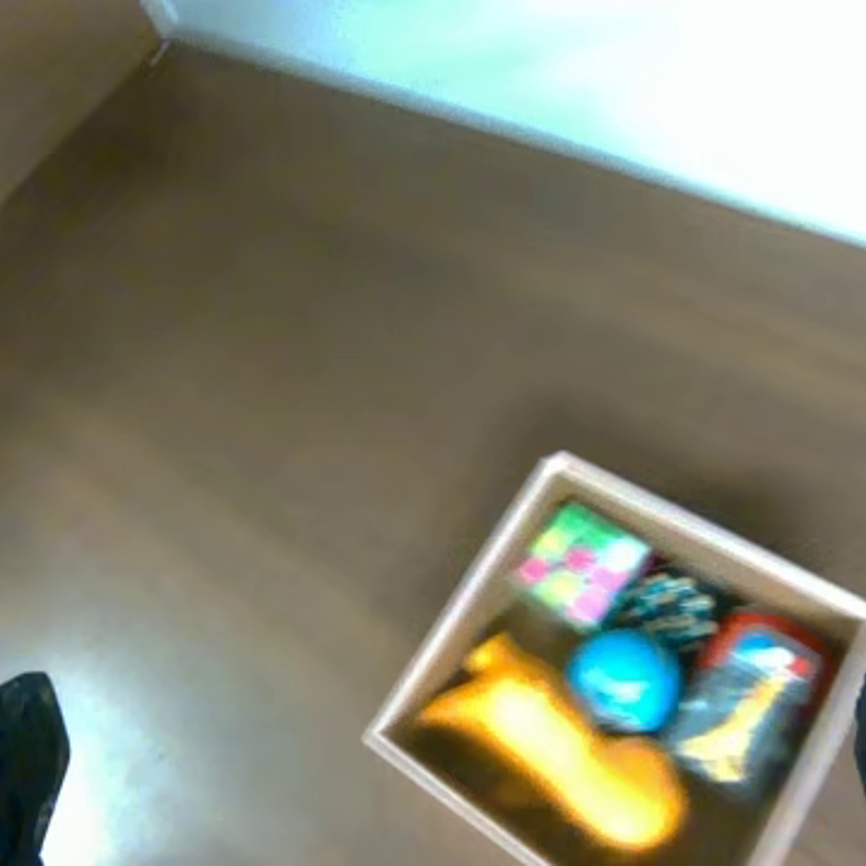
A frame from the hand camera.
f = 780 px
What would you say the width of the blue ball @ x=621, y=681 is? 5.9 cm.
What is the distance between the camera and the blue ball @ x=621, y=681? 42.5 cm.
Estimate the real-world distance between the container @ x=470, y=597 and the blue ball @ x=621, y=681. 9.5 cm.
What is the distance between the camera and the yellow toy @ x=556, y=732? 41.1 cm.
